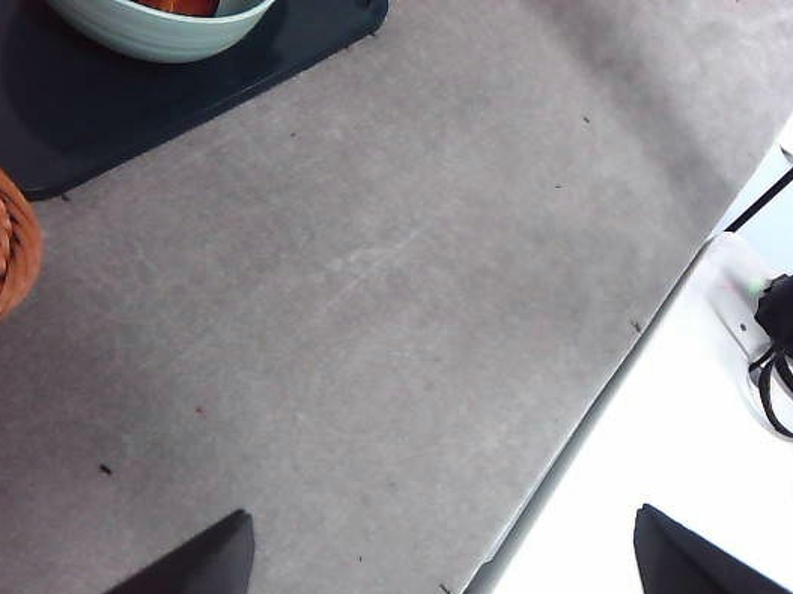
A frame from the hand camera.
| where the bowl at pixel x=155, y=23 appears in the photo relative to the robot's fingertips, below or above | Above. |
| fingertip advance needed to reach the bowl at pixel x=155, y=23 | 21 cm. |
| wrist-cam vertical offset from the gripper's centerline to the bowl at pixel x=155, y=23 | Up by 10 cm. |
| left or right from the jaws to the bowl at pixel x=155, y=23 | Left. |
